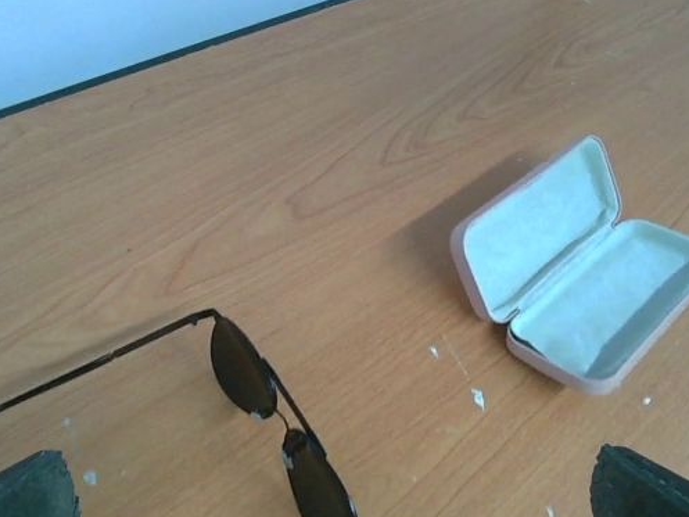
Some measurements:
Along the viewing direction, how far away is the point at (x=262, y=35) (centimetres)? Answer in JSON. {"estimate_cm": 51.9}
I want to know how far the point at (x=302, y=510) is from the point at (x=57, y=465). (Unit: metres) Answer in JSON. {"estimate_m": 0.205}
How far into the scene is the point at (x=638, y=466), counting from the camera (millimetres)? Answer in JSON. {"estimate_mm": 82}
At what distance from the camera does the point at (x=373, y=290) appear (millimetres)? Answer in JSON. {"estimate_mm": 361}
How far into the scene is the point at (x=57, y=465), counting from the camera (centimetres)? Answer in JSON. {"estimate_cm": 8.7}
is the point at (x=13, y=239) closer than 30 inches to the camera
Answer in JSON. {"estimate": true}
